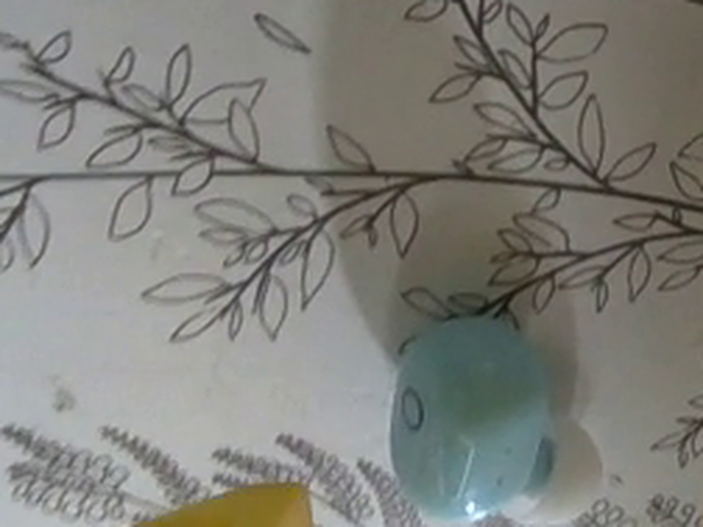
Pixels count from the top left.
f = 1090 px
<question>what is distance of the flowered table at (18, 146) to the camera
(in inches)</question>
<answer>I'd say 4.0 in.</answer>
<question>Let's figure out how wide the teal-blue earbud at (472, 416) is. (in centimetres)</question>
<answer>About 1.6 cm.</answer>
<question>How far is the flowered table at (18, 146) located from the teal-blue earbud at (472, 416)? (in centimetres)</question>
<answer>approx 5.0 cm</answer>
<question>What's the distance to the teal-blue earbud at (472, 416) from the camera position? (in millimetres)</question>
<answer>105 mm from the camera.</answer>
